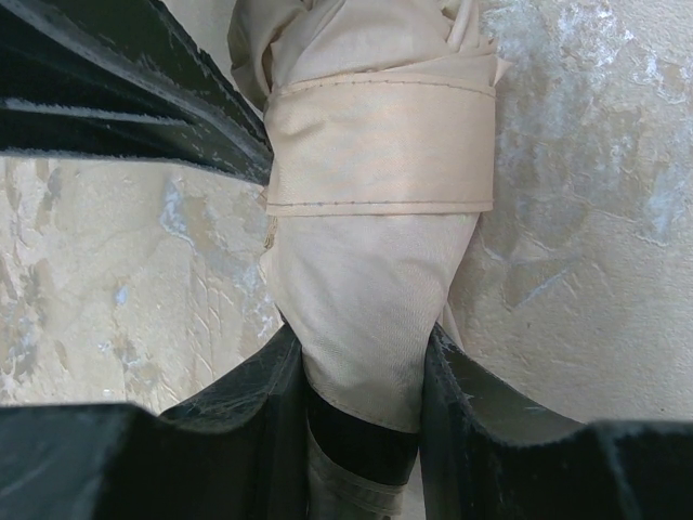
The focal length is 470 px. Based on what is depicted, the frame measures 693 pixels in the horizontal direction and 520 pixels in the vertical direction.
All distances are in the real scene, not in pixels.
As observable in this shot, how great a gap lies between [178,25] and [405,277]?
65mm

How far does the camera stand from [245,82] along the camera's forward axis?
0.11 m

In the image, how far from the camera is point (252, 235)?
0.18 m

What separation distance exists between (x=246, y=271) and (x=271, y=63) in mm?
88

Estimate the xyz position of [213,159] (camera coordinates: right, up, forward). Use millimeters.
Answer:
(-34, 26, 124)

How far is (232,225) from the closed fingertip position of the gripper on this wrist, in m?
0.07

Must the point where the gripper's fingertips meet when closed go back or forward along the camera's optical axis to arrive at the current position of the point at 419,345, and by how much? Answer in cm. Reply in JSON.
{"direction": "back", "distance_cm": 4.0}

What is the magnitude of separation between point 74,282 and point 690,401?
0.24 meters

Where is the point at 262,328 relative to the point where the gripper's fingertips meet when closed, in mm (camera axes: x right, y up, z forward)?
(-38, 3, 30)

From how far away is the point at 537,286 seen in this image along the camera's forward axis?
0.14 metres

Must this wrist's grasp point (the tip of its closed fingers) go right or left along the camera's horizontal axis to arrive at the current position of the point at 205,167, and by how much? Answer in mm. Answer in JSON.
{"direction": "left", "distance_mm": 45}

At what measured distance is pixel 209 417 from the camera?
0.07 metres

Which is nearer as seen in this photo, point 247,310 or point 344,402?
point 344,402

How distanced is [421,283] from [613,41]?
8.7 cm

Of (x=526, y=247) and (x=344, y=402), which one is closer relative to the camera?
(x=344, y=402)

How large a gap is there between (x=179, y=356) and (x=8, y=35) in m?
0.14

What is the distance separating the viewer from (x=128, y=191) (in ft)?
0.66

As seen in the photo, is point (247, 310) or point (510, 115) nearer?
point (510, 115)

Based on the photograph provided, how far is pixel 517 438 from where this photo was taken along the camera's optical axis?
58mm

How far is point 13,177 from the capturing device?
229 millimetres

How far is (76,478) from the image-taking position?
0.111ft

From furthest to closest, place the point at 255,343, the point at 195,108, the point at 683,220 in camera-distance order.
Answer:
1. the point at 255,343
2. the point at 683,220
3. the point at 195,108

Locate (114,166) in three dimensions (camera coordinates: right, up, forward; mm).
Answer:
(-97, 39, 202)

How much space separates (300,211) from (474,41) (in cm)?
5.6

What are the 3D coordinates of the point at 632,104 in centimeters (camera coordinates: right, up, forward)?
(7.7, 4.2, 12.3)

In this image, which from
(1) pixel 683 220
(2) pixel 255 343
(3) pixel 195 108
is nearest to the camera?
(3) pixel 195 108

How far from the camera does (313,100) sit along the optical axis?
0.10 metres
